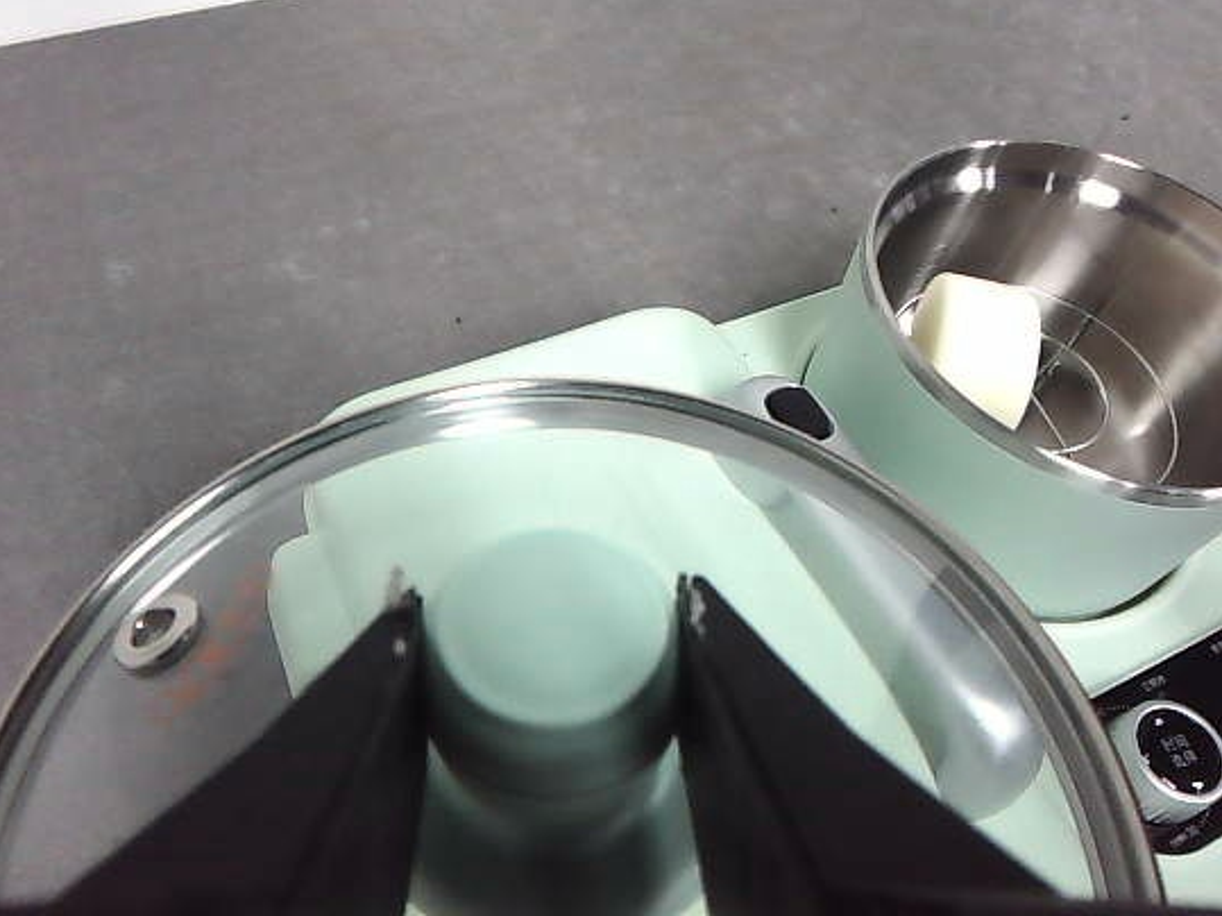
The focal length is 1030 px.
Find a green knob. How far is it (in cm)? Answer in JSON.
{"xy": [547, 679], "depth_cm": 9.8}
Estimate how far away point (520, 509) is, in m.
0.196
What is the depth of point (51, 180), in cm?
53.2
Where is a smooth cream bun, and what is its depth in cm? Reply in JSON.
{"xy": [978, 345], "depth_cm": 34.5}
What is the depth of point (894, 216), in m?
0.364
